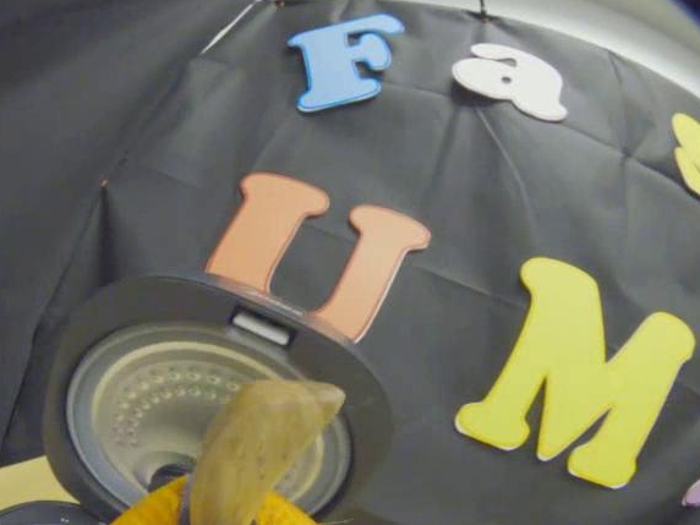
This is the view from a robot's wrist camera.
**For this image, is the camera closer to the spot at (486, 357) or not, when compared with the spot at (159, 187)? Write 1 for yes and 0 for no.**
1

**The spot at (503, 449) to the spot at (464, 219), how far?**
39.5cm.

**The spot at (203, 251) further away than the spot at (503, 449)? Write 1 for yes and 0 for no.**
1

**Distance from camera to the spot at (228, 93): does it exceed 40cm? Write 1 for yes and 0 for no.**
1

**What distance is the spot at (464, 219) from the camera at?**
65.0cm.

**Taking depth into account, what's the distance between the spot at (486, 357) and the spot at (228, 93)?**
77.0cm.

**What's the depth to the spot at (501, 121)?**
71.3cm.

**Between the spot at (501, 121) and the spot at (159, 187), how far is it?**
68.2cm.

